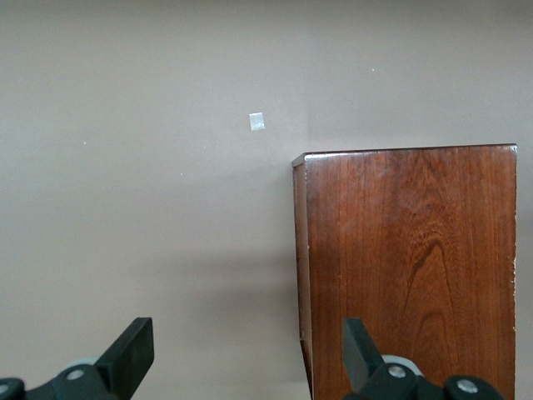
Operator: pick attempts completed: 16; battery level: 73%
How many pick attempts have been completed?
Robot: 16 pick attempts have been completed.
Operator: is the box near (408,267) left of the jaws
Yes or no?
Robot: No.
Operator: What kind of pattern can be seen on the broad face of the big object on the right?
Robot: It has a flowing grain pattern with darker streaks and pointed arches.
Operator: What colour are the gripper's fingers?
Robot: The gripper's fingers are black.
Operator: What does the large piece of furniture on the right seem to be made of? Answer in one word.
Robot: Wood
